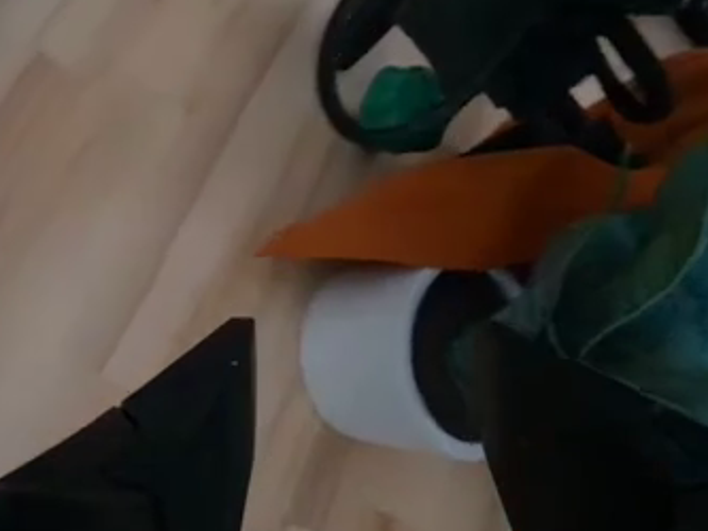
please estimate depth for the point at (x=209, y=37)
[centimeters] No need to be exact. roughly 32 centimeters
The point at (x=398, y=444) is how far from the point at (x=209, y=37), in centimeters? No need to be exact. roughly 21 centimeters
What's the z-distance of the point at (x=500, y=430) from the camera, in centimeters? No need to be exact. roughly 10 centimeters
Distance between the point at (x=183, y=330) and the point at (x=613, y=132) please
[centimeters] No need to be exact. roughly 20 centimeters
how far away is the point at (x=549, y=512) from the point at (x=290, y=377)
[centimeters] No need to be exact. roughly 26 centimeters
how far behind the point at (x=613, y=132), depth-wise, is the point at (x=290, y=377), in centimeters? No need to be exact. roughly 5 centimeters
